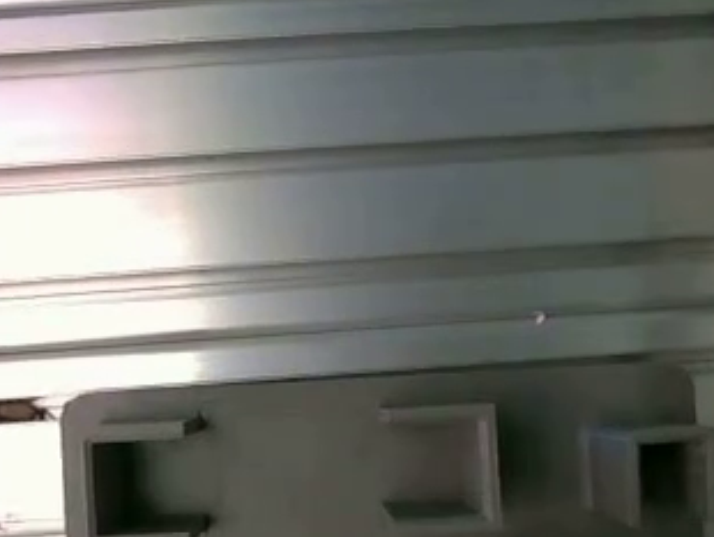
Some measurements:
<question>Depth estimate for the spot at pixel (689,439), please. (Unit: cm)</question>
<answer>about 27.6 cm</answer>
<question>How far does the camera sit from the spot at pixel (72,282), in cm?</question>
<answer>about 31.5 cm</answer>
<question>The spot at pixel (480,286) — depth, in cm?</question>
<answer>about 32.1 cm</answer>
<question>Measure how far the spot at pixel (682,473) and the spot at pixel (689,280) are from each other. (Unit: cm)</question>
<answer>about 7.2 cm</answer>
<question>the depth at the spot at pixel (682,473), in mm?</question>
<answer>about 289 mm</answer>
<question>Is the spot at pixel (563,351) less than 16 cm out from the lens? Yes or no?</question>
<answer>no</answer>
